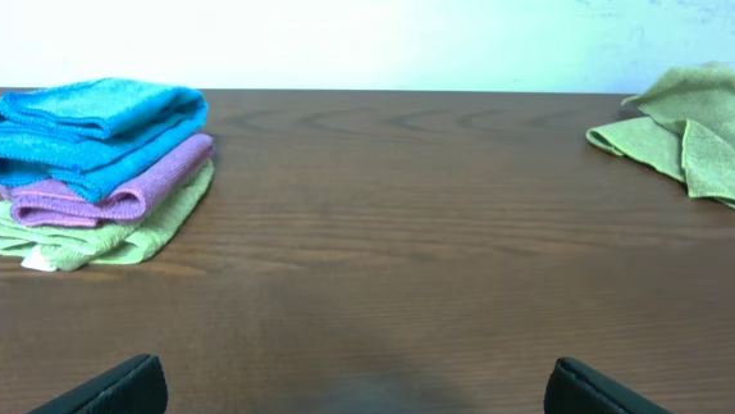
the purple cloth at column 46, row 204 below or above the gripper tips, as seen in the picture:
Above.
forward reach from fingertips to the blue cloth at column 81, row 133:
0.21 m.
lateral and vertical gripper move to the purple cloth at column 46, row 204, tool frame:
Left 0.21 m, down 0.03 m.
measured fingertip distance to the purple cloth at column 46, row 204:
0.28 m.
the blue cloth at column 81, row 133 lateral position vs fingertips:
Left 0.19 m.
